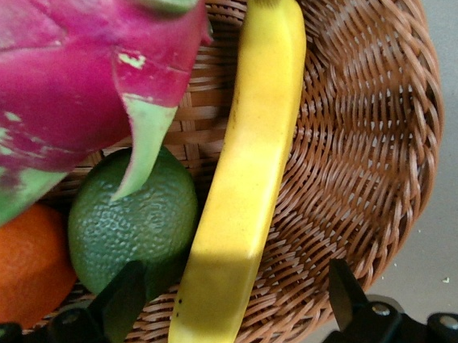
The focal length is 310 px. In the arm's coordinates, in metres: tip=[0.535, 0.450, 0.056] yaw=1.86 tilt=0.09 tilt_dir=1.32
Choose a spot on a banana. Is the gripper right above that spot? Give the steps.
Banana: at (220, 271)
Where the gripper would land: (237, 265)
Gap right in the picture ≈ -0.008 m
Gap up in the picture ≈ 0.005 m
Picture right, in the arm's axes = (cos(yaw), sin(yaw)) = (cos(1.86), sin(1.86)) = (-0.285, 0.958)
Picture up, in the arm's axes = (-sin(yaw), cos(yaw)) = (-0.958, -0.285)
Move = gap right × picture right + gap up × picture up = -0.008 × (-0.285, 0.958) + 0.005 × (-0.958, -0.285) = (-0.003, -0.009) m
Goal = tip + move = (0.535, 0.450) + (-0.003, -0.009) = (0.532, 0.441) m
Distance to move = √((-0.003)² + (-0.009)²) = 0.009 m
Lined up (within 0.02 m)? 0.009 < 0.02, so yes
